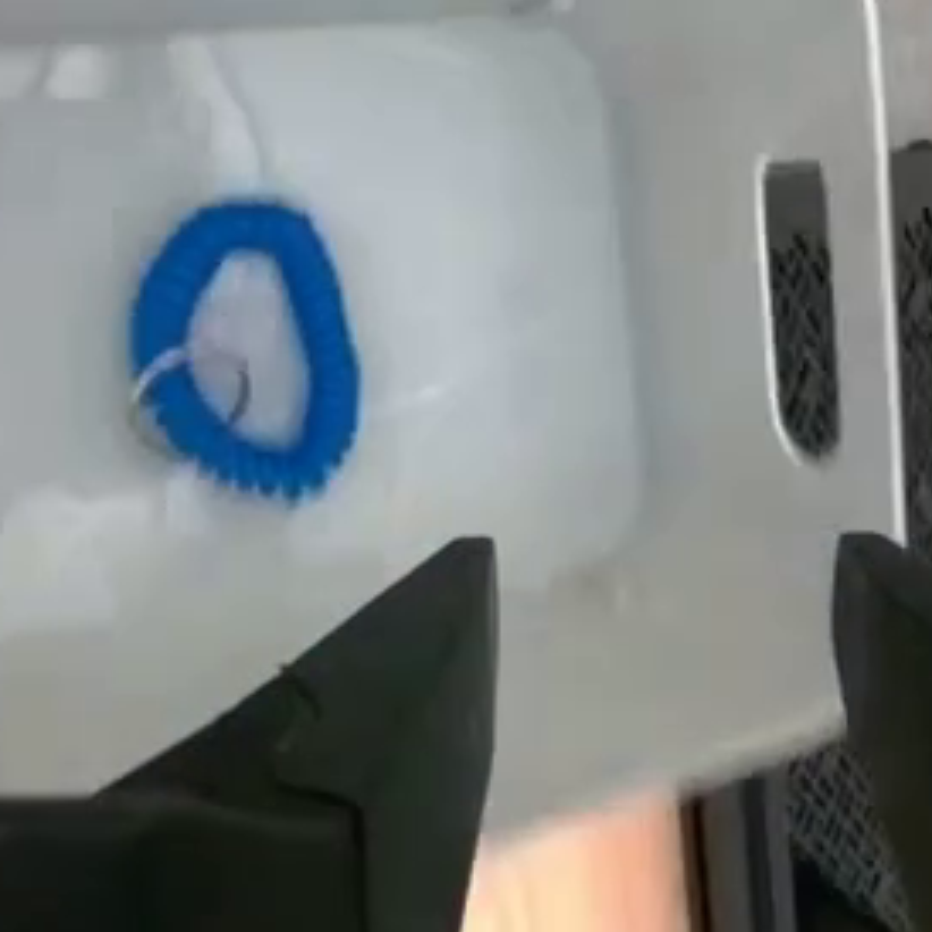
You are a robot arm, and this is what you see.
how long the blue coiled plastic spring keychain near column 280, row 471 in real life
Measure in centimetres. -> 5.6 cm.
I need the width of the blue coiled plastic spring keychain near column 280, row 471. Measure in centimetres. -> 3.9 cm.
